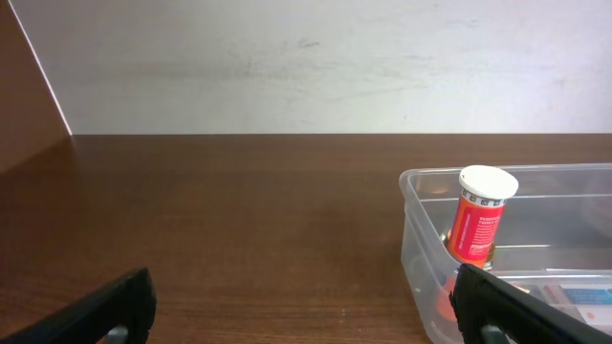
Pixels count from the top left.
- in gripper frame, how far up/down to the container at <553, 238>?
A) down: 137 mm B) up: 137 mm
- A
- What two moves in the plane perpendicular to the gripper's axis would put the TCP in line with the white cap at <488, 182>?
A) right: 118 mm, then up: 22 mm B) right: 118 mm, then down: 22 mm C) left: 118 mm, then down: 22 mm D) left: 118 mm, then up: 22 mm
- B
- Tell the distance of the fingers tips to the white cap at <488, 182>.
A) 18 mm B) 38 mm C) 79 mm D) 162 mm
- D
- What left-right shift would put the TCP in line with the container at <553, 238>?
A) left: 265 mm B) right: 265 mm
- B
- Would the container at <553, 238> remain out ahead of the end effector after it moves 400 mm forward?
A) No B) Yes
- A
